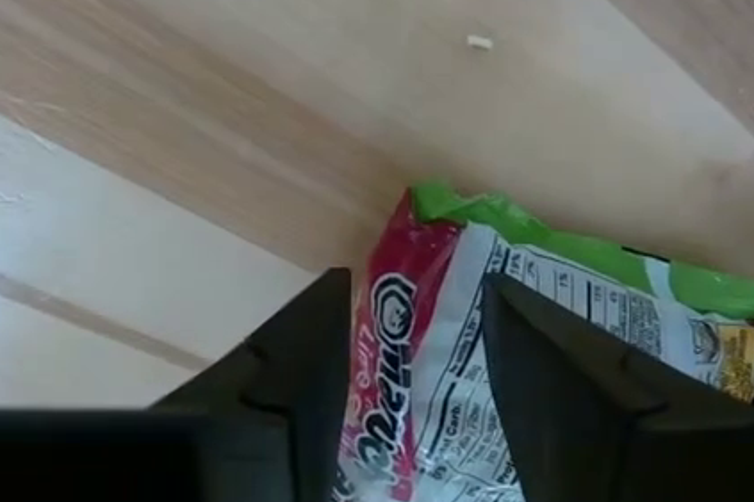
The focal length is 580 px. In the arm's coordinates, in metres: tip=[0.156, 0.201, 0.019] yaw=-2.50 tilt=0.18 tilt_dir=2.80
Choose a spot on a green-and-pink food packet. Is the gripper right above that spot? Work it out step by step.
Green-and-pink food packet: pixel (466, 383)
Going straight down, the gripper lands at: (419, 284)
Offset right in the image ≈ 0.010 m
Offset up in the image ≈ -0.021 m
Image right, in the arm's axes = (cos(yaw), sin(yaw)) = (cos(-2.50), sin(-2.50)) = (-0.801, -0.598)
Image up, in the arm's axes = (-sin(yaw), cos(yaw)) = (0.598, -0.801)
Move = offset right × image right + offset up × image up = 0.010 × (-0.801, -0.598) + (-0.021) × (0.598, -0.801) = (-0.021, 0.011) m
New position = tip + move = (0.156, 0.201) + (-0.021, 0.011) = (0.135, 0.212) m
Distance to move = √((-0.021)² + 0.011²) = 0.024 m
Lined up (within 0.02 m)? 0.024 ≥ 0.02, so no
